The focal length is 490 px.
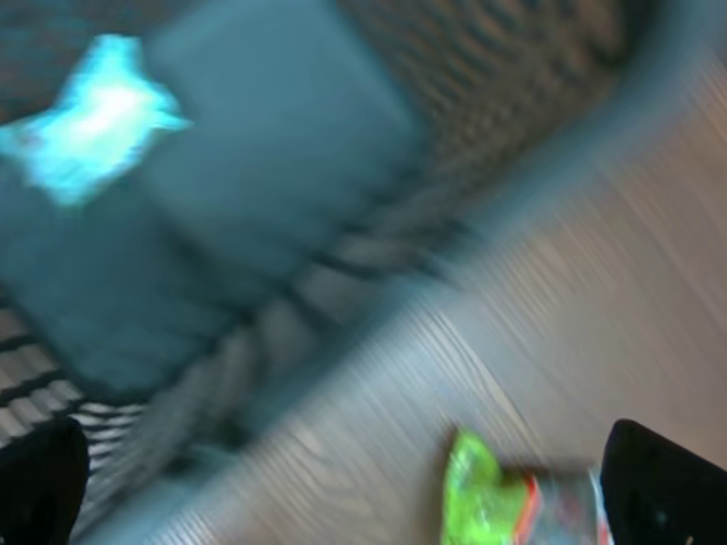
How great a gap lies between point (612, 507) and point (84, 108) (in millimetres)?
399

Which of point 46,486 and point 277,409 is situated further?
point 277,409

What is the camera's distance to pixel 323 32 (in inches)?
16.69

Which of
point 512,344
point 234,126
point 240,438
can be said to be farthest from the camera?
point 512,344

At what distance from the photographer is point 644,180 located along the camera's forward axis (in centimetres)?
49.1

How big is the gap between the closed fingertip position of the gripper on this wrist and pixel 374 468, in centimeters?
37.7

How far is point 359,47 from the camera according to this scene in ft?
1.378

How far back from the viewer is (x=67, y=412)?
34.2 cm

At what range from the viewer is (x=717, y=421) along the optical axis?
492 millimetres

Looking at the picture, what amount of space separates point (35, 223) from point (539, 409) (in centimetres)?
47.0

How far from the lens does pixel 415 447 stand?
0.449 meters

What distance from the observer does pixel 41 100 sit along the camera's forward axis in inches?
14.20

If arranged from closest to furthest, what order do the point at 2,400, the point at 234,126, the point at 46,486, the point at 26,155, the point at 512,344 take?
the point at 46,486 < the point at 2,400 < the point at 26,155 < the point at 234,126 < the point at 512,344

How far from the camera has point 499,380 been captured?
18.20 inches

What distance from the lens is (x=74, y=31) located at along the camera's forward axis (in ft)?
1.096

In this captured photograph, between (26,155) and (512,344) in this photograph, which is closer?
(26,155)

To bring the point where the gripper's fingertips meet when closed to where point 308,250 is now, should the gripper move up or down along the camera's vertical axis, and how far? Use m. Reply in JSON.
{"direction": "up", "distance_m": 0.052}

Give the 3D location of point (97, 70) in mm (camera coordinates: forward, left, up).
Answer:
(354, 198, 151)

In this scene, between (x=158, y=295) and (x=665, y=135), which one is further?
(x=665, y=135)

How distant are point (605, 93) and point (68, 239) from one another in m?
0.387

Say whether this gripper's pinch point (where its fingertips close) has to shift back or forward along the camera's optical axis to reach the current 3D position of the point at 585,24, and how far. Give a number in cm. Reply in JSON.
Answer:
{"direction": "forward", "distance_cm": 13.9}

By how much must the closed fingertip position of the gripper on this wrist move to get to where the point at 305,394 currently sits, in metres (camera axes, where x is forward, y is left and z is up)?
(0.069, 0.014, -0.007)

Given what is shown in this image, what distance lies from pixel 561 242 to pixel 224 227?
311 millimetres

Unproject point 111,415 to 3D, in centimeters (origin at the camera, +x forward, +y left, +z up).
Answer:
(35.7, 18.9, -10.7)

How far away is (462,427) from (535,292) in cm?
14.3

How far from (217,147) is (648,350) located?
44.3cm

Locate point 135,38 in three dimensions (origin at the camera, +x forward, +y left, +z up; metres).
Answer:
(0.382, 0.182, 0.187)
